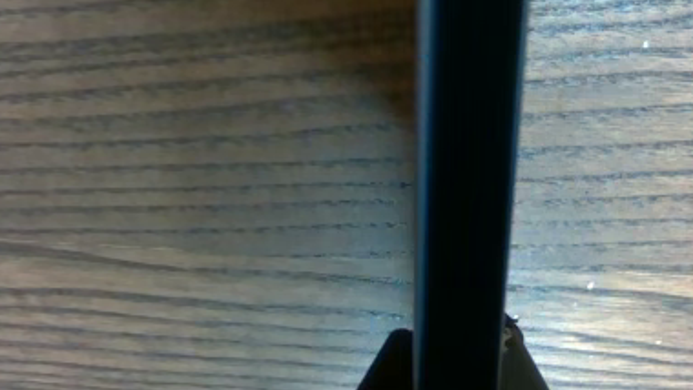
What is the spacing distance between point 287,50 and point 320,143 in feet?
0.067

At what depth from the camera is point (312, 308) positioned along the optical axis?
0.482ft

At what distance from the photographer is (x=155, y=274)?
0.481 feet

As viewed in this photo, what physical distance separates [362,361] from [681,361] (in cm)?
8.2

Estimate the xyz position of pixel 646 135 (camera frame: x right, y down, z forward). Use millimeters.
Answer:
(63, -12, 117)

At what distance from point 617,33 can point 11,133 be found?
12.6 cm

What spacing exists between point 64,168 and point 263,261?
4.7 cm

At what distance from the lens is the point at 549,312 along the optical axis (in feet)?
0.462

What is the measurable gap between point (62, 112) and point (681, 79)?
0.127 m

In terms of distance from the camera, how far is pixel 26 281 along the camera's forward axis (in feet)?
0.497

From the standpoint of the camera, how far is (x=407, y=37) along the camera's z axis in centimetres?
11.3

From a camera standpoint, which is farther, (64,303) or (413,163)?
(64,303)

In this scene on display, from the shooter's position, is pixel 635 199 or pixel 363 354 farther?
pixel 363 354

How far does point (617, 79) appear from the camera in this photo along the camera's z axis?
4.42 inches

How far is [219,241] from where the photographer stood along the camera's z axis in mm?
140

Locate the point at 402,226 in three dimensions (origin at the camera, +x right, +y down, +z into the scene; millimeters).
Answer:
(13, 7, 134)

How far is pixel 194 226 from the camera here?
0.458ft

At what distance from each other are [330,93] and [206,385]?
0.087 metres

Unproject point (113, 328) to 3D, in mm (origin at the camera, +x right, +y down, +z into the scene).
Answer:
(-56, 32, 156)

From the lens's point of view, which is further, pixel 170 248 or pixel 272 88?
pixel 170 248

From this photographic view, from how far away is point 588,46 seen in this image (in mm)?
110
